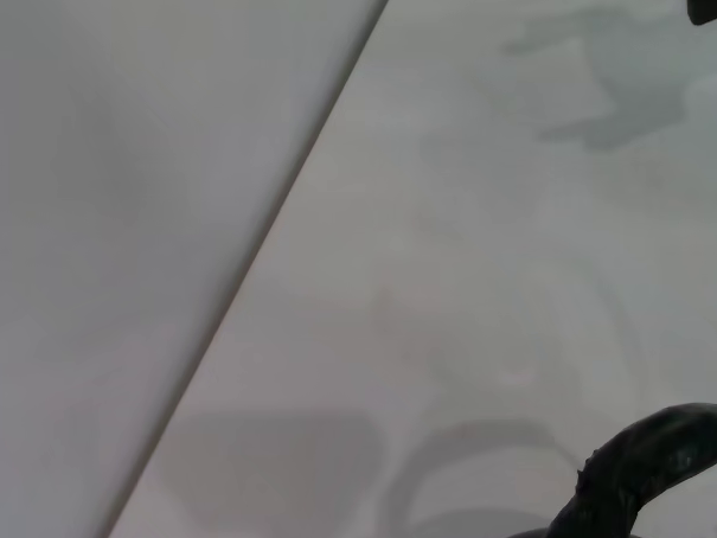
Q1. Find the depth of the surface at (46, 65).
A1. 23.9 centimeters

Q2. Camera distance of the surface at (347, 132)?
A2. 44.5 centimeters

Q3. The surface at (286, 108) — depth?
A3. 40.9 centimeters

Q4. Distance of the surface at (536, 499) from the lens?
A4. 33.3 centimeters

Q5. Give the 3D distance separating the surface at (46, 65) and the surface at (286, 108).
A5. 18.2 centimeters

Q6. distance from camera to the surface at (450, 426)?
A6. 35.4 centimeters

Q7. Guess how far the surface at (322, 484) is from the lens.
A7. 35.2 centimeters

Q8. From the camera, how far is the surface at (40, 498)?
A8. 30.6 centimeters

